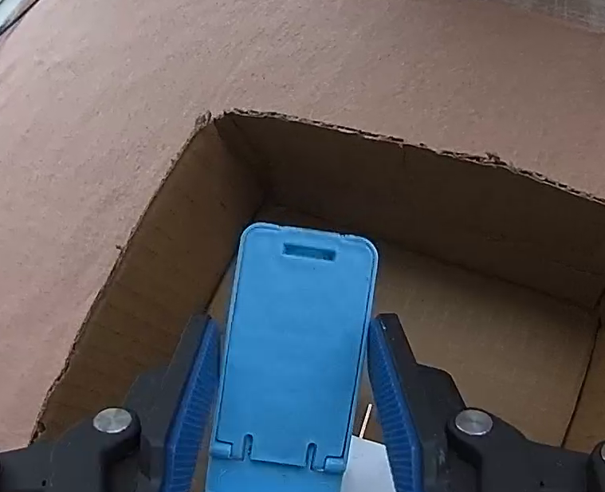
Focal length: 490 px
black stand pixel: not in frame
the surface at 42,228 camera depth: 260 millimetres
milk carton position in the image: not in the image
